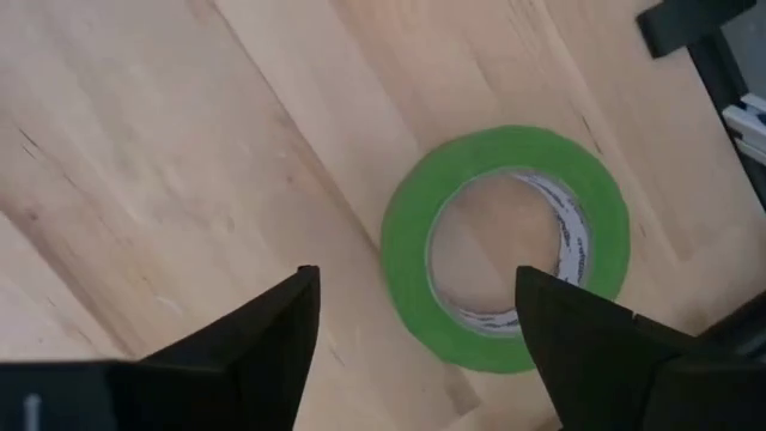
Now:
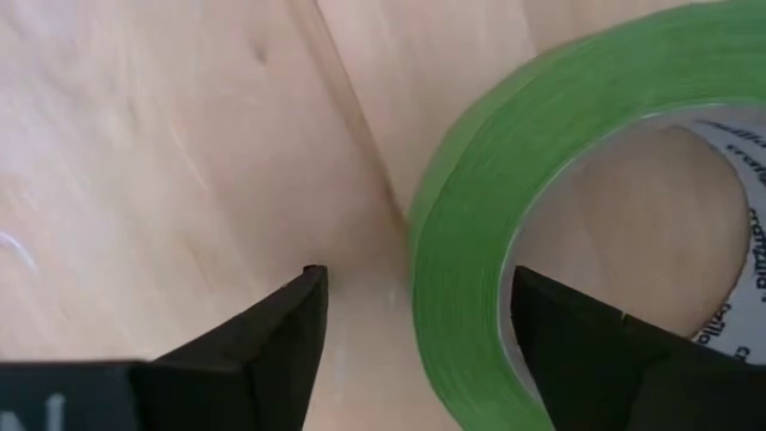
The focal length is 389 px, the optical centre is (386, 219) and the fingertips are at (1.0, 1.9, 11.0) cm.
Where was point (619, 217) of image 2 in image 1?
[489, 223]
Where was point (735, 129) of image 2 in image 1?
[520, 174]
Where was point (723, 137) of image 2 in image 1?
[522, 176]
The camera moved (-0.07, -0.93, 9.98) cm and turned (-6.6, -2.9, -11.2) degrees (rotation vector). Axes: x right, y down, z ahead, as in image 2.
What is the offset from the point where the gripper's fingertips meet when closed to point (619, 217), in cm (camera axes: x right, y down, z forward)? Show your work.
Same point in image 1: (489, 223)
Lens distortion: small
Without the rotation = (489, 223) rotated by (6.6, 2.9, 11.2) degrees = (512, 200)
Parallax in x = 512 − 619 = -107 px
Pixels from centre = 512 − 386 = 126 px
Depth = (focal length × move right − pixels from centre × move ahead) / parallax = (389 × (-0.07) − 126 × 9.98) / (-107) = (-27.23 − 1257.48) / (-107) = -1284.71 / (-107) = 12.0 cm
Right of the camera = (x − centre x) × depth / focal length = (619 − 386) × 12.0 / 389 = 7.2 cm
Down from the camera = (y − centre y) × depth / focal length = (217 − 219) × 12.0 / 389 = -0.1 cm
Offset = (right, down, depth) − fingertips = (7.2, -0.1, 12.0) − (1.0, 1.9, 11.0) = (6.2, -2.0, 1.0) cm
Between the fingers? no
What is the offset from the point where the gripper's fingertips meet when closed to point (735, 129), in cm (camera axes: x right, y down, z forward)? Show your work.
Same point in image 1: (520, 174)
Lens distortion: small
Without the rotation = (520, 174) rotated by (6.6, 2.9, 11.2) degrees = (556, 157)
Parallax in x = 556 − 735 = -179 px
Pixels from centre = 556 − 386 = 170 px
Depth = (focal length × move right − pixels from centre × move ahead) / parallax = (389 × (-0.07) − 170 × 9.98) / (-179) = (-27.23 − 1696.6) / (-179) = -1723.83 / (-179) = 9.6 cm
Right of the camera = (x − centre x) × depth / focal length = (735 − 386) × 9.6 / 389 = 8.6 cm
Down from the camera = (y − centre y) × depth / focal length = (129 − 219) × 9.6 / 389 = -2.2 cm
Offset = (right, down, depth) − fingertips = (8.6, -2.2, 9.6) − (1.0, 1.9, 11.0) = (7.6, -4.1, -1.4) cm
Between the fingers? no
